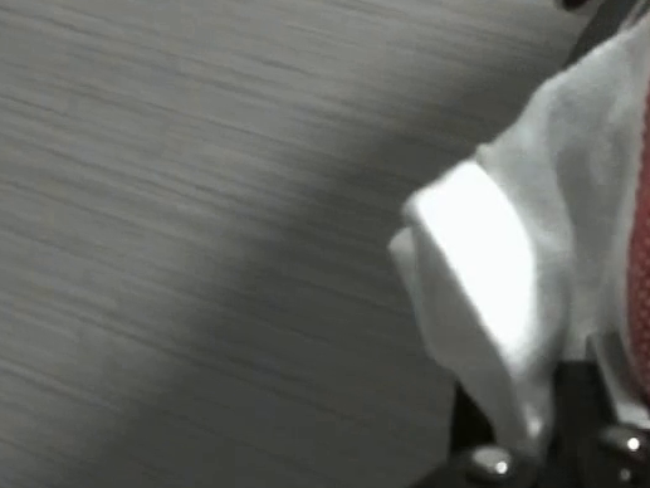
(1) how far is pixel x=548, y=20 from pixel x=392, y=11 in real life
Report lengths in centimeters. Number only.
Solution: 4.0
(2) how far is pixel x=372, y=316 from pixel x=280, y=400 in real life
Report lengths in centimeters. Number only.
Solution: 3.4
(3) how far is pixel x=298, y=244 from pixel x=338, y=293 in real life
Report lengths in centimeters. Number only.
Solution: 1.7
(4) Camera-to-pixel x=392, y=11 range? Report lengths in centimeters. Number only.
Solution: 23.6
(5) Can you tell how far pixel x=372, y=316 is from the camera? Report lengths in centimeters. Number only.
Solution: 23.5
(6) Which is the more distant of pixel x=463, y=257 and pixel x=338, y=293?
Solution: pixel x=338, y=293
